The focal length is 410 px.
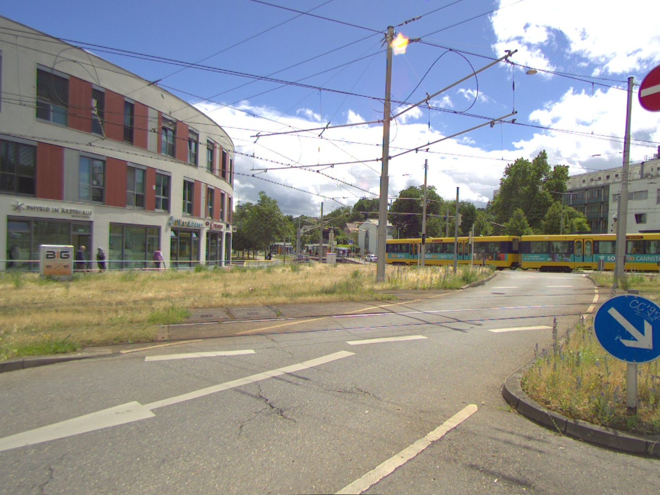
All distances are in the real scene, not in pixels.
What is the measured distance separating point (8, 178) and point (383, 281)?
19995 millimetres

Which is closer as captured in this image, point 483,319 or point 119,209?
point 483,319

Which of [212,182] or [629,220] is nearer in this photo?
[212,182]

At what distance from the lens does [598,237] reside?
1411 inches

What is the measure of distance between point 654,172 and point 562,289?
211 feet

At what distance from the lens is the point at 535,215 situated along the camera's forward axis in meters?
72.1

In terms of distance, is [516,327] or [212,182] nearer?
[516,327]

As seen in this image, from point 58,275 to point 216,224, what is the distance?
22.3 meters

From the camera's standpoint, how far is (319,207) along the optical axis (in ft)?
157

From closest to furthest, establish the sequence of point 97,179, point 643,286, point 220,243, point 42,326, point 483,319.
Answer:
point 42,326, point 483,319, point 643,286, point 97,179, point 220,243

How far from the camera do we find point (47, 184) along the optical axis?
74.5 feet

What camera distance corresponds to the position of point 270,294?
12212mm

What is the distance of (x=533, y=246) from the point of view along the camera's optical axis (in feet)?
127

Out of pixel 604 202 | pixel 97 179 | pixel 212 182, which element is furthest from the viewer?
pixel 604 202

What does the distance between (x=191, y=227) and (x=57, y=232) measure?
26185mm

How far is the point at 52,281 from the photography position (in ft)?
49.9

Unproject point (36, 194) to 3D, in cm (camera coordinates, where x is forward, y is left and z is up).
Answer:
(2223, 1575, 270)

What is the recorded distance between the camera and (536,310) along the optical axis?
10056 mm

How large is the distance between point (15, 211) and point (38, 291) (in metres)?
12.5

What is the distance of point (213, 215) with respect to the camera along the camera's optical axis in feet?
126

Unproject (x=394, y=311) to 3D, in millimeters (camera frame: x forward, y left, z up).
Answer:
(9450, -1511, -1430)

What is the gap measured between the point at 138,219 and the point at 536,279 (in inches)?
978

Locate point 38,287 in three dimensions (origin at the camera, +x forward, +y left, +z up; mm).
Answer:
(13335, 9402, -1239)
